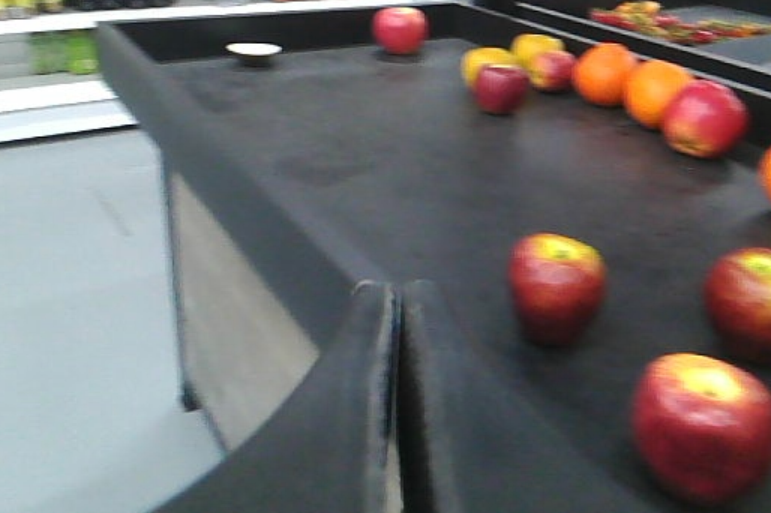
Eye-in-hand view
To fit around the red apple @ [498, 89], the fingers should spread 3.1 inches.
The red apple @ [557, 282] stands 3.3 inches high.
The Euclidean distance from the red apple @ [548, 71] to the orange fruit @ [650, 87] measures 7.6 inches.
